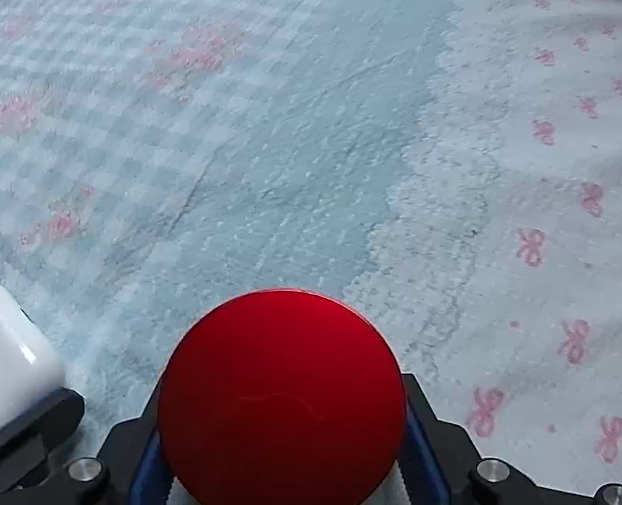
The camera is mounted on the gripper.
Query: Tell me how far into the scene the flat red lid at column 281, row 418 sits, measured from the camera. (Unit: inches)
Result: 3.2 in
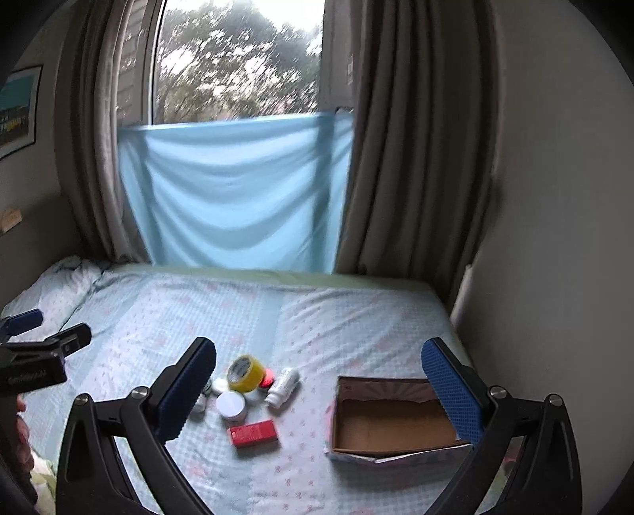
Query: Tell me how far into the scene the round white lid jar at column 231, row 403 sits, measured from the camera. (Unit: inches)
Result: 18.6 in
